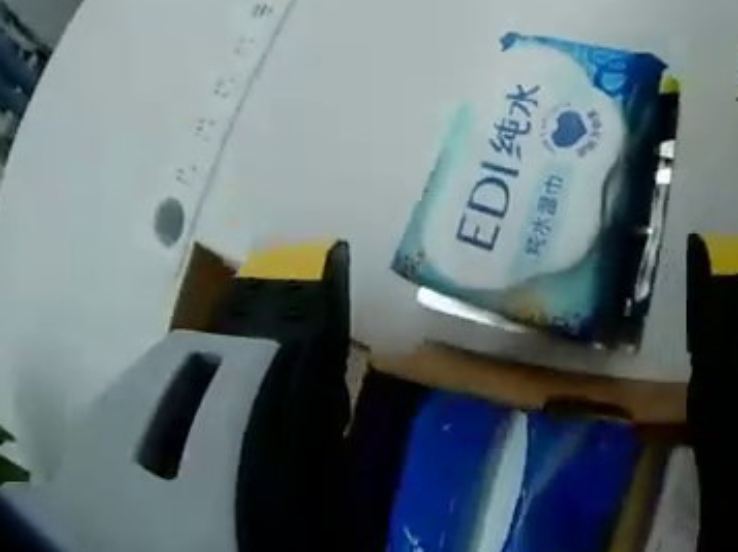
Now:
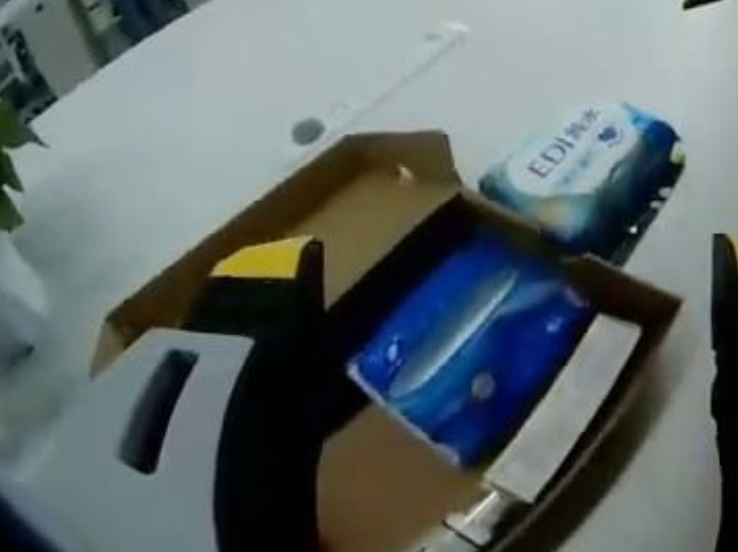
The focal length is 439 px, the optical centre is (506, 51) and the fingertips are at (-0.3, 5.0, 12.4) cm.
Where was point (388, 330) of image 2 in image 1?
[401, 533]
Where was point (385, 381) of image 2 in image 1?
out of view
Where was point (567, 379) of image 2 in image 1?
[661, 532]
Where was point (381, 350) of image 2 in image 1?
out of view
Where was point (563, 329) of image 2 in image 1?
[622, 475]
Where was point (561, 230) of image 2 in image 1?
[556, 324]
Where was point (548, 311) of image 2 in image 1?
[595, 461]
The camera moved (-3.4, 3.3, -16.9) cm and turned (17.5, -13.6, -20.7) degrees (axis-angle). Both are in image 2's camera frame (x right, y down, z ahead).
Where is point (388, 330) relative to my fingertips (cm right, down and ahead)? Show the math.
Match in image 1: (401, 533)
Lens distortion: too large to triangulate
Estimated depth: about 21.6 cm
Right of the camera: about -7.0 cm
Down from the camera: about 16.6 cm
Offset = (right, down, depth) - fingertips = (-7.0, 16.6, 21.6) - (-0.3, 5.0, 12.4) = (-6.7, 11.6, 9.2) cm
Between the fingers? no
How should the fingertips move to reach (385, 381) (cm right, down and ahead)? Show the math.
Match in image 1: out of view, so can't triangulate
Estimated depth: about 18.5 cm
Right of the camera: about -6.7 cm
Down from the camera: about 18.3 cm
Offset = (right, down, depth) - fingertips = (-6.7, 18.3, 18.5) - (-0.3, 5.0, 12.4) = (-6.4, 13.3, 6.1) cm
Between the fingers? no
